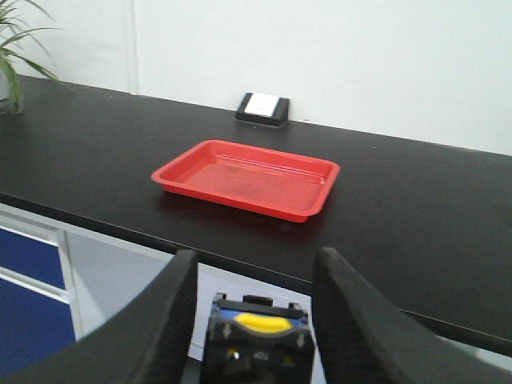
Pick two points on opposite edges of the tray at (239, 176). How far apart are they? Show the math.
Physical span: about 33.3 cm
Edge pixels: (168, 162), (328, 194)
Span in the image = sqrt((328 - 168)^2 + (194 - 162)^2) = 163 px
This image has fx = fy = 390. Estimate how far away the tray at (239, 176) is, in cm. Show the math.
Depth = focal length * physical span / span in the image = 390 * 33.3 / 163 = 79.7 cm
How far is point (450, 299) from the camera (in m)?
0.541
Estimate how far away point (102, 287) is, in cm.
93.1
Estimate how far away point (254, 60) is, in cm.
123.7
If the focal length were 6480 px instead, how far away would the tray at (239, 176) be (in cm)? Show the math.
Depth = focal length * physical span / span in the image = 6480 * 33.3 / 163 = 1323.8 cm
